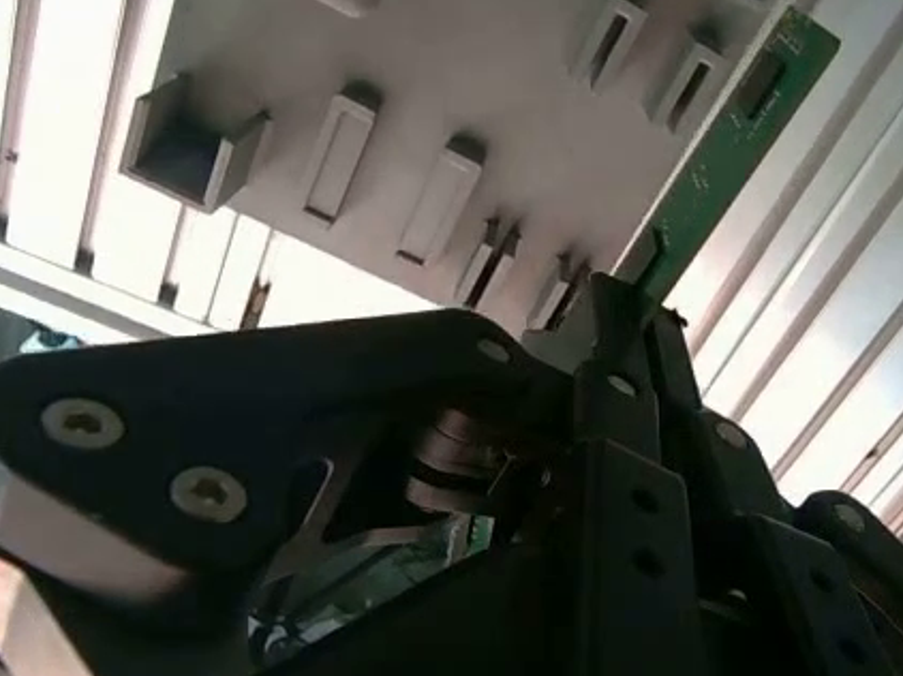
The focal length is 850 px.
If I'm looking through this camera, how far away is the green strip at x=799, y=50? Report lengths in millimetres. I'd say 148 mm.
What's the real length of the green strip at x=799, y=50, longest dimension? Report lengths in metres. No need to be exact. 0.06 m, roughly.
